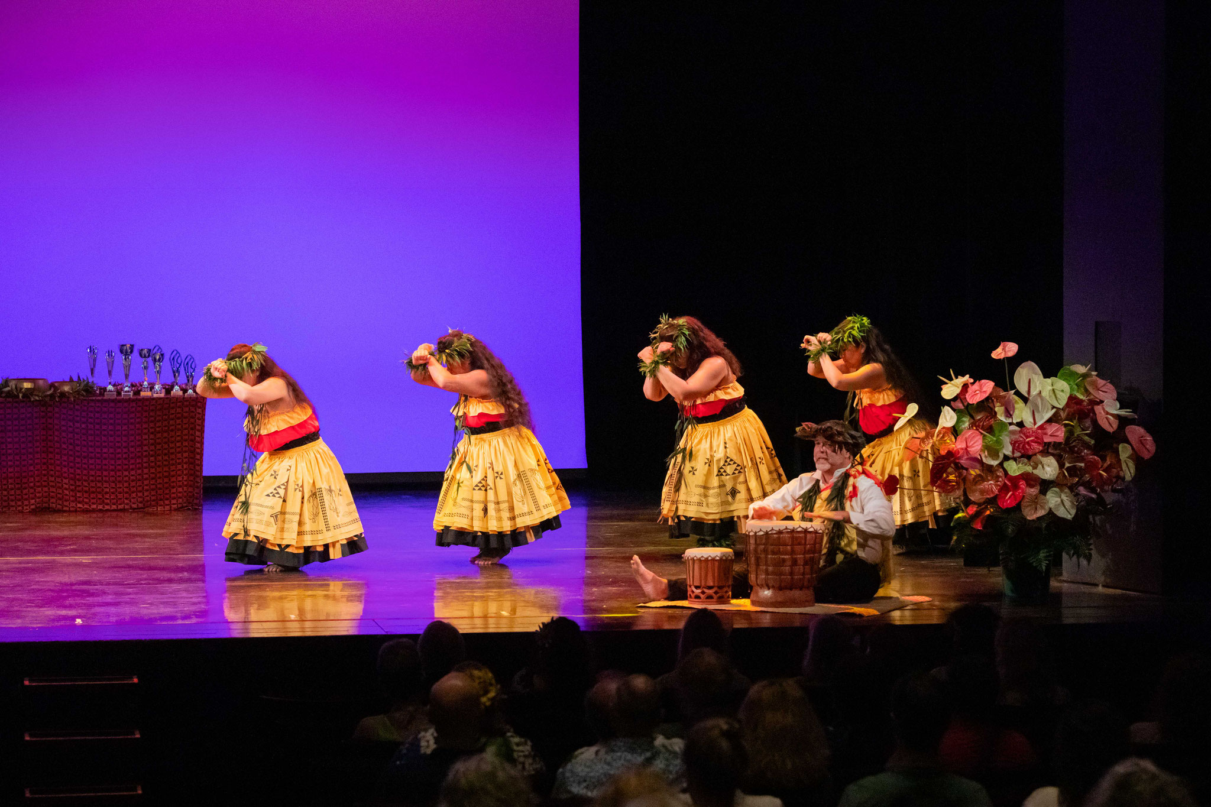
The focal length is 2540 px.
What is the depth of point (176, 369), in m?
17.109
